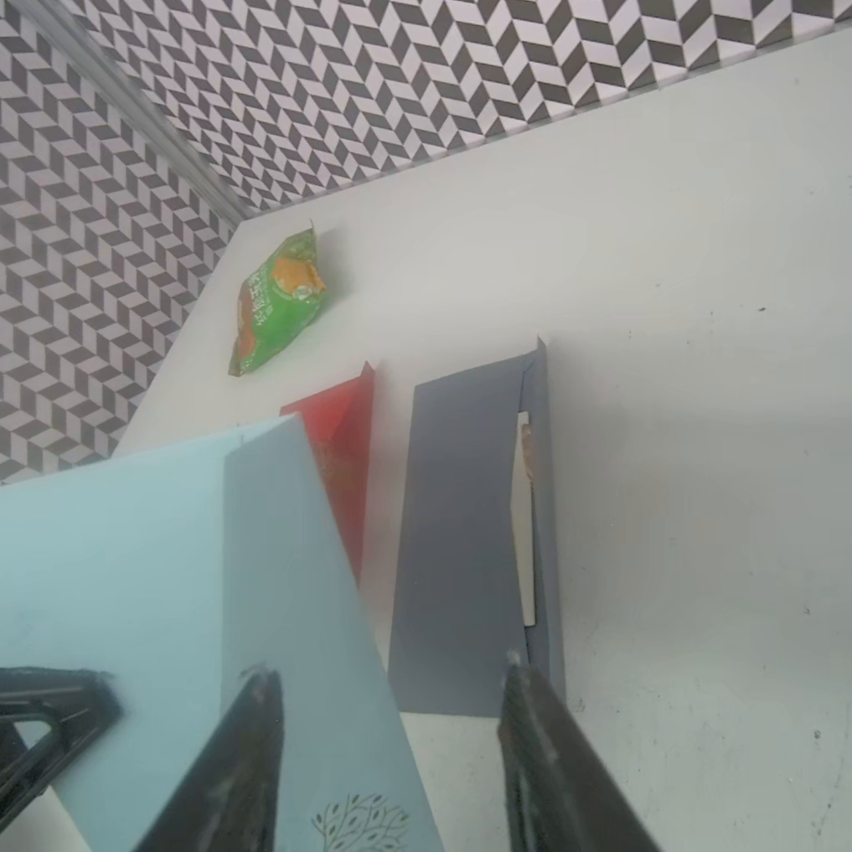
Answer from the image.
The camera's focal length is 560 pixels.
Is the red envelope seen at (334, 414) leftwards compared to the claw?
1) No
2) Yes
2)
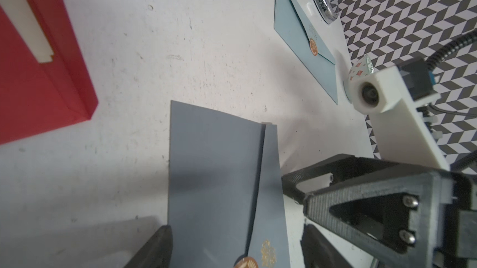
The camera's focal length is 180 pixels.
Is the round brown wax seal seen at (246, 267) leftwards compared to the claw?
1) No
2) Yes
1)
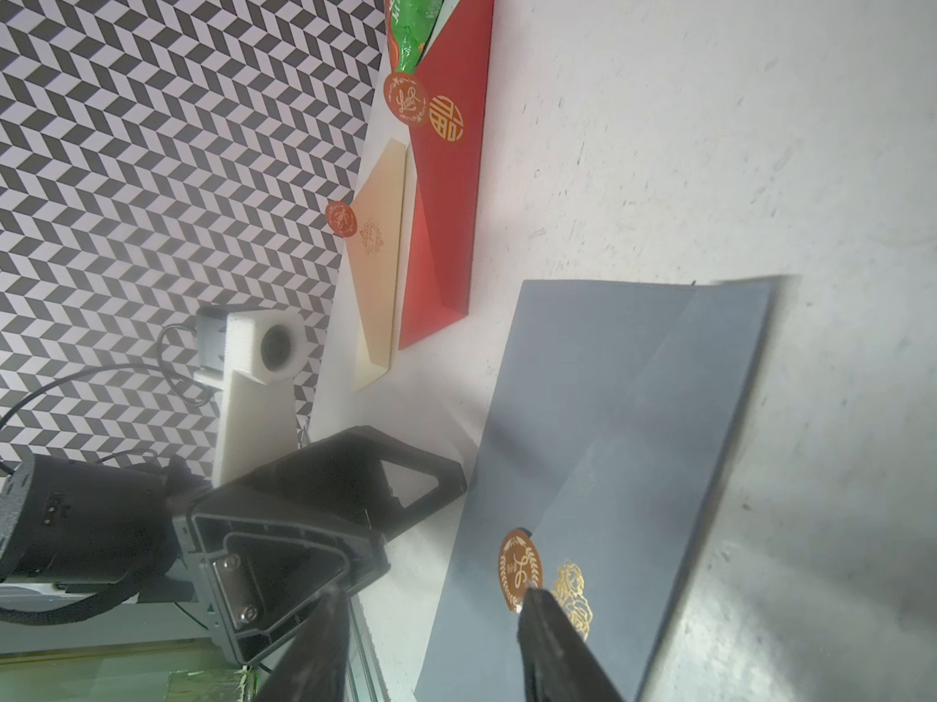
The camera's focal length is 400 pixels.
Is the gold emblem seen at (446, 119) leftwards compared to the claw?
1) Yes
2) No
2)
